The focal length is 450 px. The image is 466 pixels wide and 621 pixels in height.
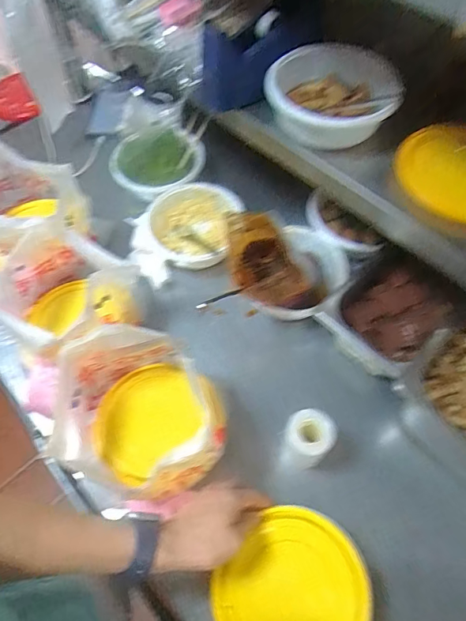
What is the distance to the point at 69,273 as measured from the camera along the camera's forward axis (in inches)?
28.50

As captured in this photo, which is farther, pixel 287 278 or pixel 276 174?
pixel 276 174

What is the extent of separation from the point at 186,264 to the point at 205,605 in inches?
19.50

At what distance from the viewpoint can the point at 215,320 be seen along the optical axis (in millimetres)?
756

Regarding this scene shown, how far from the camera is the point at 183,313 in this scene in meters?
0.77

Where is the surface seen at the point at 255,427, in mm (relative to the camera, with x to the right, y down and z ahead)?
(37, 195, 748)

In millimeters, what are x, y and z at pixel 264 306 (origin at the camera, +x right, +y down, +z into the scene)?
(46, -6, 660)

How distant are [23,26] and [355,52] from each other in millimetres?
592

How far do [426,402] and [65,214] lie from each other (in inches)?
23.82

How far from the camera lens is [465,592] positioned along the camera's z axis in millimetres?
567

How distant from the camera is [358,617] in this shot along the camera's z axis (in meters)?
0.48

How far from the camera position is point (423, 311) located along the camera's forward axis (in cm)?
69.2

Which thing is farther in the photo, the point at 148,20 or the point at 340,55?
the point at 148,20

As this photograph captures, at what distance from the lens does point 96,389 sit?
1.982 feet

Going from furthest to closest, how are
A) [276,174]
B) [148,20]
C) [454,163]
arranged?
1. [276,174]
2. [148,20]
3. [454,163]

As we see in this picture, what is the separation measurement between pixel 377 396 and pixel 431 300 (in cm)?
17.2

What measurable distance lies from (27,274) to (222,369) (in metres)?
0.34

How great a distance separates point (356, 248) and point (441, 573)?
18.50 inches

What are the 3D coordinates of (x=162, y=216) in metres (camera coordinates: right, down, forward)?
(-0.131, -0.175, 0.834)

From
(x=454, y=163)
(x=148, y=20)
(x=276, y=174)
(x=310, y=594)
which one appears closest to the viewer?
(x=310, y=594)

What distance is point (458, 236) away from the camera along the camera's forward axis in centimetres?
57.1

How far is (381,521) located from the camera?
605 mm

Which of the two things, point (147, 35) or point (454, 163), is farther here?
point (147, 35)
